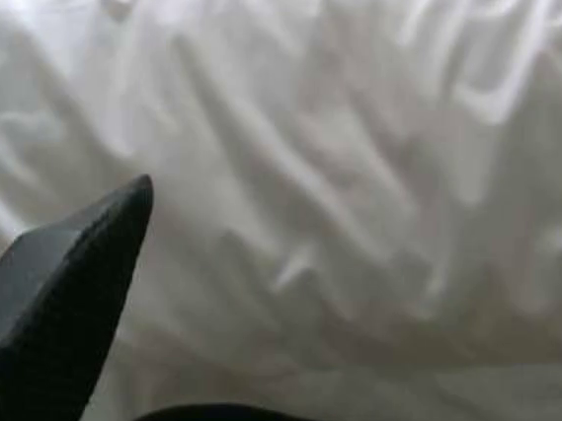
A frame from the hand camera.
**Question:** How far is point [401, 92] from me, looking through this camera, in inches?
**Answer:** 12.7

**Question:** depth from camera for point [195, 183]
(Unit: inches)
**Answer:** 14.2

**Question:** whats closer to the camera point [241, 398] or point [515, 174]
**Answer:** point [515, 174]

